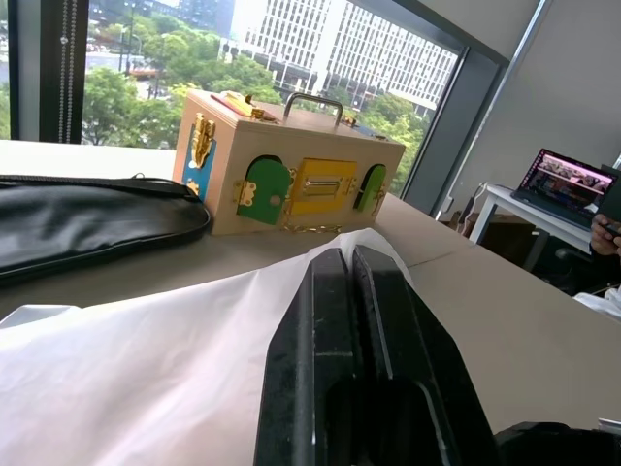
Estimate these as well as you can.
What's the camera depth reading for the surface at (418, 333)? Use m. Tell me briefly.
Looking through the camera, the surface at (418, 333) is about 0.065 metres away.
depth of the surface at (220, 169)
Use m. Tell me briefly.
Along the camera's viewing axis, the surface at (220, 169) is 0.370 metres out.
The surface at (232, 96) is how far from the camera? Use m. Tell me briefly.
The z-distance from the camera to the surface at (232, 96) is 0.402 metres.
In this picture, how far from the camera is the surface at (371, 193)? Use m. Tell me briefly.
The range from the camera to the surface at (371, 193) is 0.530 metres.
